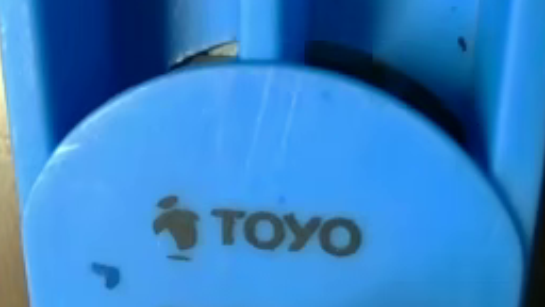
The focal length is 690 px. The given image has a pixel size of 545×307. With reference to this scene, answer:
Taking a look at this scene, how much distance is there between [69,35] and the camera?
0.228ft

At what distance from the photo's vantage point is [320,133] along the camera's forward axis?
61 millimetres

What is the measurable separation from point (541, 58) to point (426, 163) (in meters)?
0.01

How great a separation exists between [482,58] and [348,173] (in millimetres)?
17

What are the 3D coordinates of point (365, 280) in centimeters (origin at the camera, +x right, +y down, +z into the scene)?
(0.9, 1.2, 6.3)

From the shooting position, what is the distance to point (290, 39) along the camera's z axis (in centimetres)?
6.4

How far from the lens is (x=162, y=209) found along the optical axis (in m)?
0.07

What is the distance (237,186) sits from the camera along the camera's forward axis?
0.06 m

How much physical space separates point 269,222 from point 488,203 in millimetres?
19

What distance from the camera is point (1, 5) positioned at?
66mm

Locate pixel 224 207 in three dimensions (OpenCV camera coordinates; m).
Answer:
(-0.004, 0.005, 0.064)

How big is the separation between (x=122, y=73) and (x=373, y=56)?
27 millimetres

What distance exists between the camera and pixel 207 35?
76 millimetres

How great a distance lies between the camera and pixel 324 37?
0.07m

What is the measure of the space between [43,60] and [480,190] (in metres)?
0.04

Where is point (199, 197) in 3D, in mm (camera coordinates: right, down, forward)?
(-7, 4, 64)

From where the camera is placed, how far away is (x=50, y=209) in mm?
67
